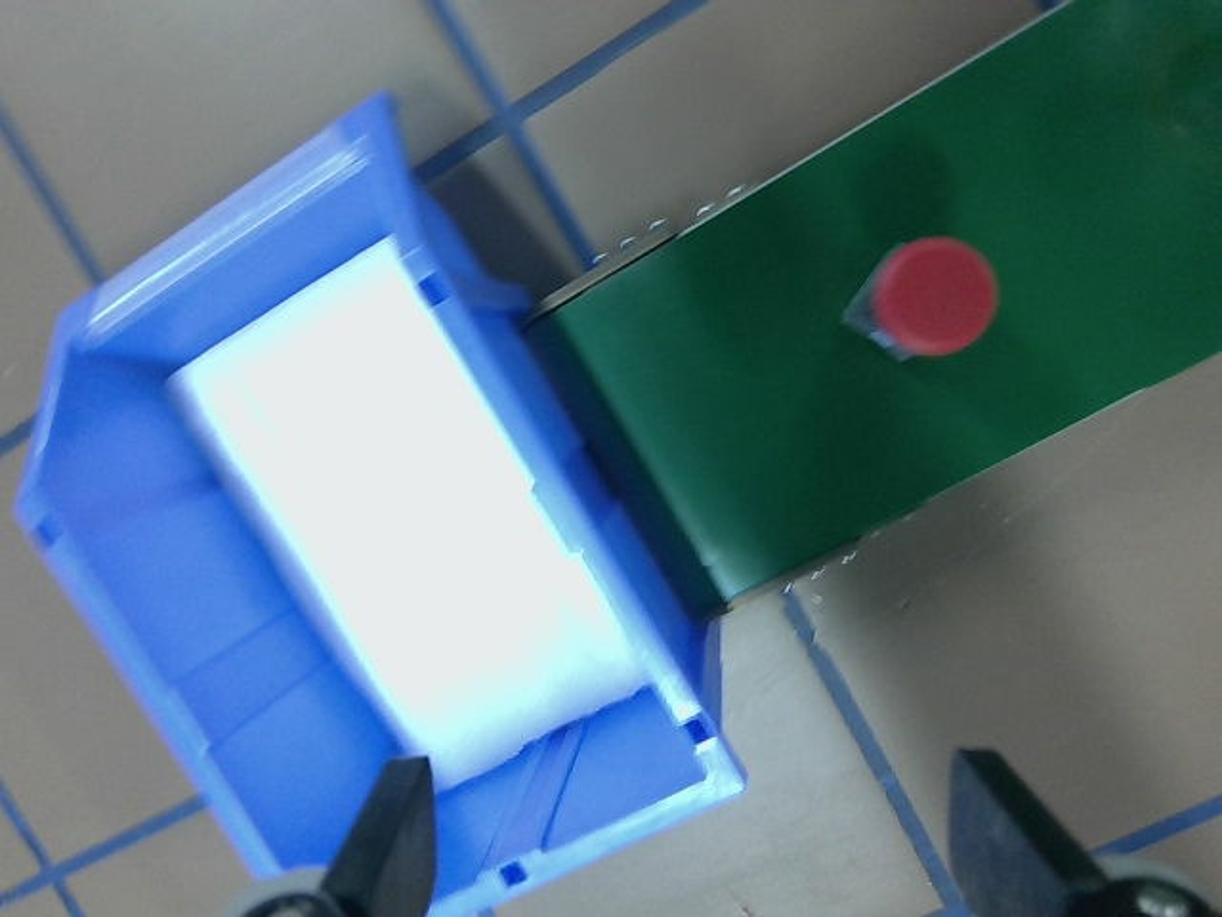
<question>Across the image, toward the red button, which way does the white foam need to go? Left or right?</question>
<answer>right</answer>
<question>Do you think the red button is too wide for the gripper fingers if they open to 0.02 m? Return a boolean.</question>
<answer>true</answer>
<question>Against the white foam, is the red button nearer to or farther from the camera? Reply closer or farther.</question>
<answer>closer</answer>
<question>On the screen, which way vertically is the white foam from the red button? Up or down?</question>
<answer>down</answer>
